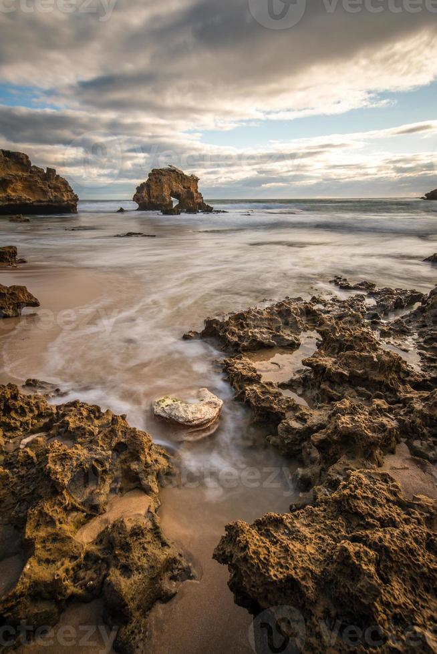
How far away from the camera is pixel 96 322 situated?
5.43m

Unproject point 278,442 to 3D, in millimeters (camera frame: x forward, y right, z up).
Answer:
(2605, 485, -941)

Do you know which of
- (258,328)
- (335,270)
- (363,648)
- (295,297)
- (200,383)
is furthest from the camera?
(335,270)

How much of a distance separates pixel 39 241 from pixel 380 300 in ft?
53.8

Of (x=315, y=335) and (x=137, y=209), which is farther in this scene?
(x=137, y=209)

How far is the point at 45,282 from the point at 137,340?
4.57m

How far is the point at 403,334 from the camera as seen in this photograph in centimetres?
480

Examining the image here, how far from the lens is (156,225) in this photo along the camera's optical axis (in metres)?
28.5

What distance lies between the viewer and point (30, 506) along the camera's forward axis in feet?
5.74

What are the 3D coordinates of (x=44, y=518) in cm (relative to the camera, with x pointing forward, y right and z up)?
(167, -91, -100)

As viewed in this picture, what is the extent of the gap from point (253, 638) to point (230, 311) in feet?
16.3

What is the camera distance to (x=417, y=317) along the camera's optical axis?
5.31m

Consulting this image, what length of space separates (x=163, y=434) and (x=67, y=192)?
43.5m

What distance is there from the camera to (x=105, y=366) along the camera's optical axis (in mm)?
3963

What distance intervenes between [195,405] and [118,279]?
21.1 ft

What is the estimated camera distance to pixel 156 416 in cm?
296

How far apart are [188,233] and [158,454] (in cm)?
2149

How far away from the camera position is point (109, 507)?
201cm

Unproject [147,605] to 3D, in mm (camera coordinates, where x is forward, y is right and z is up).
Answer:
(1537, -341, -1336)

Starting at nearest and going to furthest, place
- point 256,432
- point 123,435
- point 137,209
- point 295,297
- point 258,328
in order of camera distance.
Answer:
point 123,435 < point 256,432 < point 258,328 < point 295,297 < point 137,209

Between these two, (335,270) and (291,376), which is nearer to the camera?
(291,376)

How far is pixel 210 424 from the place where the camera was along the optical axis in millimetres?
2887

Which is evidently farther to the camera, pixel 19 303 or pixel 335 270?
pixel 335 270
